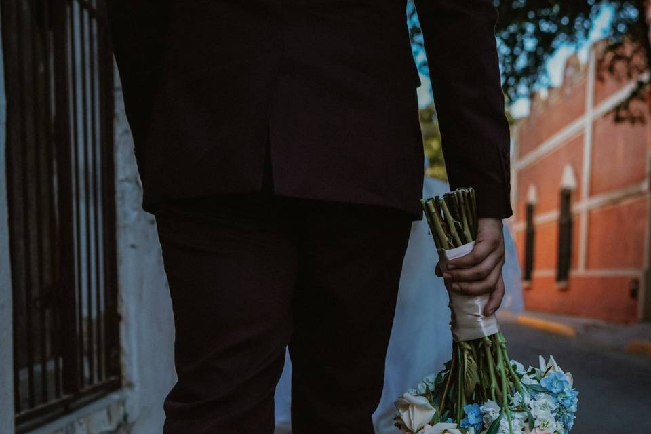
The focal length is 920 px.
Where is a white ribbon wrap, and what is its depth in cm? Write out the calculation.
Position in the image: (467, 304)
Opposite edges: (450, 249), (477, 338)
Size in pixels = √((477 - 450)² + (338 - 249)²) = 93 px
True size ≈ 11.5 cm
Depth = focal length · true size / size in pixels = 920 · 11.5 / 93 = 113.8 cm
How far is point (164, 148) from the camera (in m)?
1.063
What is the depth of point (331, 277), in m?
1.106
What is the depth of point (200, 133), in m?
1.041
